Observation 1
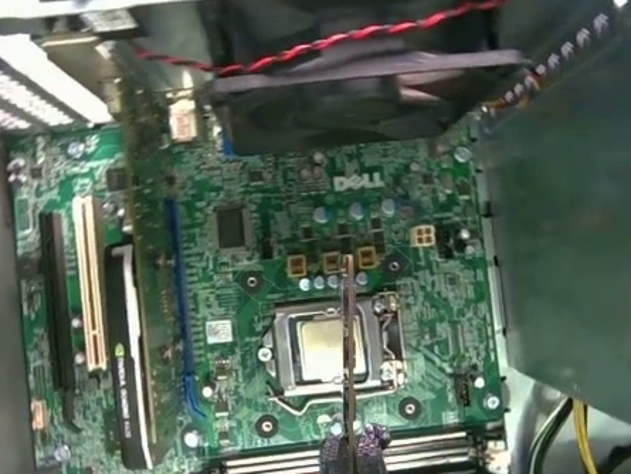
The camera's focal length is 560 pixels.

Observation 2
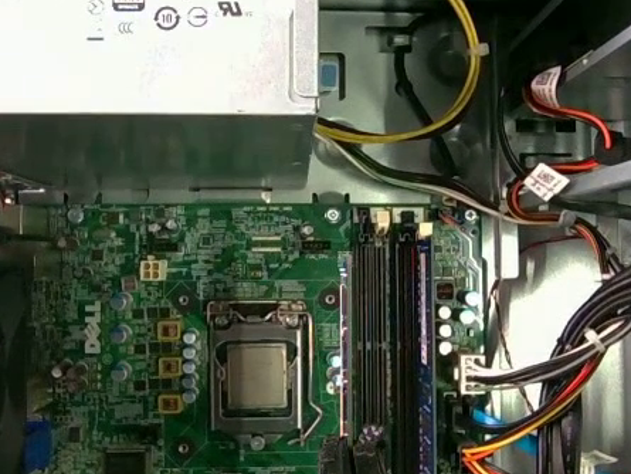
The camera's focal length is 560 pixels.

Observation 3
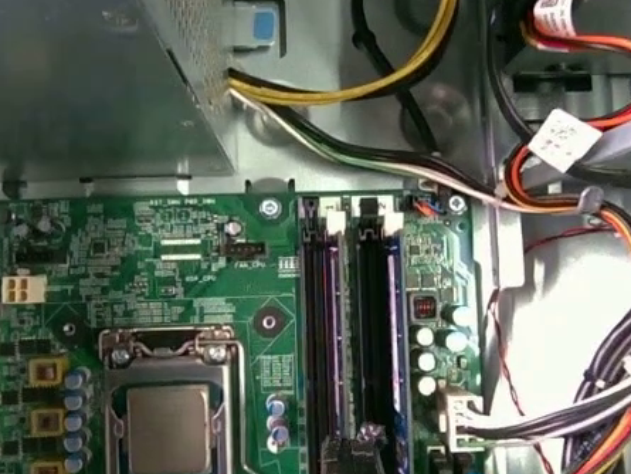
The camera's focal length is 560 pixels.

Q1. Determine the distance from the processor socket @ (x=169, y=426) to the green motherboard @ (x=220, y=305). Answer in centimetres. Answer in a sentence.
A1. The real-world distance between the processor socket @ (x=169, y=426) and the green motherboard @ (x=220, y=305) is approximately 4.7 cm.

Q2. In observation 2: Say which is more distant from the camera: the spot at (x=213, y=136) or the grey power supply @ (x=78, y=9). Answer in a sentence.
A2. For the spot at (x=213, y=136) versus the grey power supply @ (x=78, y=9), the deeper object is the spot at (x=213, y=136).

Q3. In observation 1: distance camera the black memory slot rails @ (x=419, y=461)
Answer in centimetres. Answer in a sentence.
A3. The depth of the black memory slot rails @ (x=419, y=461) is 28.9 cm.

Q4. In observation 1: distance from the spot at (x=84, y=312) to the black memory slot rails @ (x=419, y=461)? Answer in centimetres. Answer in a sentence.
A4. The segment joining the spot at (x=84, y=312) and the black memory slot rails @ (x=419, y=461) has a length of 18.7 cm.

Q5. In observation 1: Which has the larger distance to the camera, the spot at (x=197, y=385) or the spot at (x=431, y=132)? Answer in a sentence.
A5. From the camera's viewpoint, the farther of the spot at (x=197, y=385) and the spot at (x=431, y=132) is the spot at (x=197, y=385).

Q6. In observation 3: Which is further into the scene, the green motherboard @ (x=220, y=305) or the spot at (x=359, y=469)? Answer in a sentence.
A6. Comparing how far the green motherboard @ (x=220, y=305) and the spot at (x=359, y=469) are from the camera, the farther is the green motherboard @ (x=220, y=305).

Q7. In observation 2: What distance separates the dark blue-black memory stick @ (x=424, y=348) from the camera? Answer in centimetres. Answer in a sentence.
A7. The camera is separated from the dark blue-black memory stick @ (x=424, y=348) by 27.3 cm.

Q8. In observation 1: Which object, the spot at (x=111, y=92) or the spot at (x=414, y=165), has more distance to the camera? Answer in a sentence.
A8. Between the spot at (x=111, y=92) and the spot at (x=414, y=165), the greater distance from the camera belongs to the spot at (x=414, y=165).

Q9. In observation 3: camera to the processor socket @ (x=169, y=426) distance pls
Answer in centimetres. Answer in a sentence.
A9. The camera's distance to the processor socket @ (x=169, y=426) comes out to 20.3 cm.

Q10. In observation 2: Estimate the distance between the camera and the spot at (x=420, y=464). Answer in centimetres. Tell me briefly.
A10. The depth of the spot at (x=420, y=464) is 28.1 cm.

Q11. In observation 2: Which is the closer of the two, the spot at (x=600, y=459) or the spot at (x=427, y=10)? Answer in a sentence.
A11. Between the spot at (x=427, y=10) and the spot at (x=600, y=459), the nearer to the camera turns out to be the spot at (x=600, y=459).

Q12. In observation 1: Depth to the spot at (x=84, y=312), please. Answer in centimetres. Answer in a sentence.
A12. Seen from the camera, the spot at (x=84, y=312) lies at a depth of 28.0 cm.

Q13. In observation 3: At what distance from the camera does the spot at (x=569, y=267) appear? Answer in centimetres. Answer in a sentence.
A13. Seen from the camera, the spot at (x=569, y=267) lies at a depth of 23.6 cm.

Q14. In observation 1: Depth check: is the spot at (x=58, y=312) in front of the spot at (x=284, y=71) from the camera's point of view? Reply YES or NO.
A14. NO.

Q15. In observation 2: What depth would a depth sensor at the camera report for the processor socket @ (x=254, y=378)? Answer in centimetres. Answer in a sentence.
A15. The estimated depth of the processor socket @ (x=254, y=378) from the camera is 28.1 cm.

